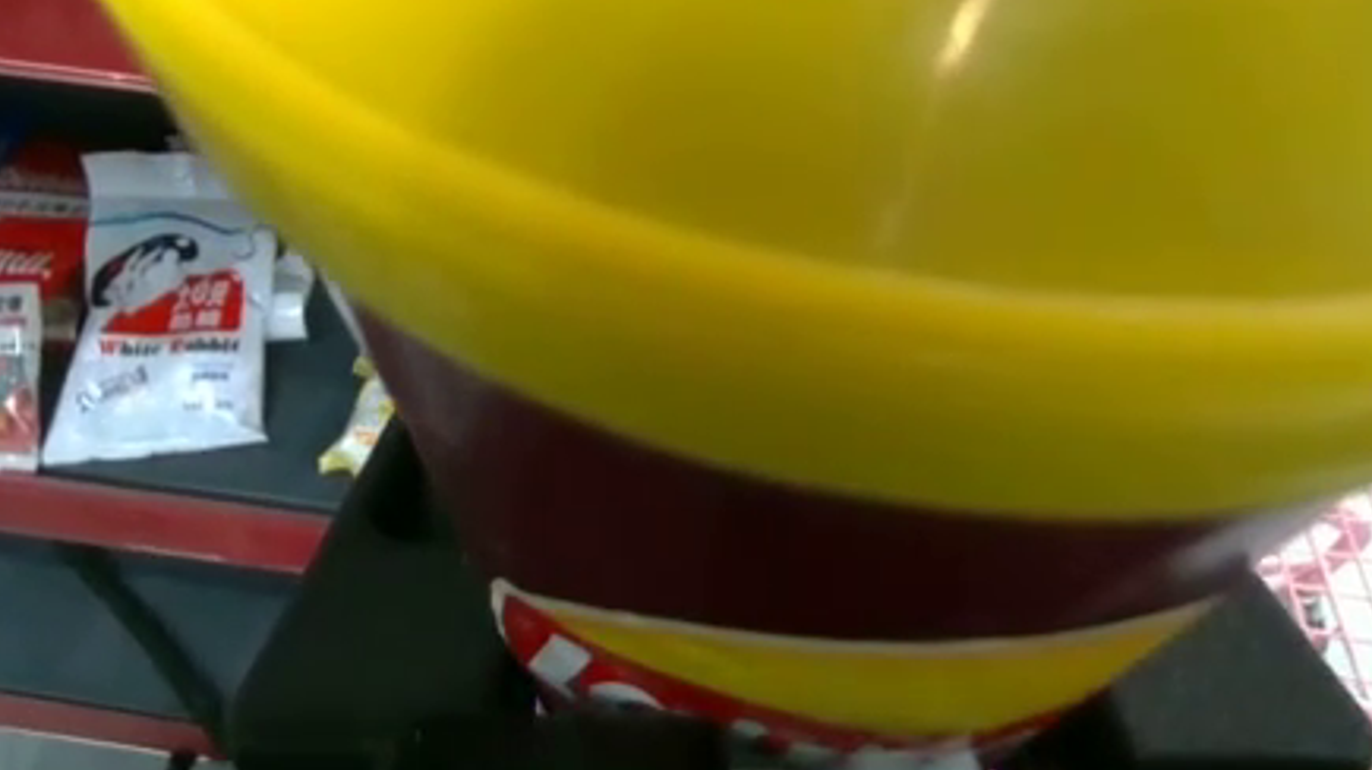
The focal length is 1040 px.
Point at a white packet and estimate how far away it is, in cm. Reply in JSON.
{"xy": [162, 396], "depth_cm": 65.9}
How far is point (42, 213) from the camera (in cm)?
74.4
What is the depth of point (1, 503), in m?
0.664
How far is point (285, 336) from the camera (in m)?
0.695
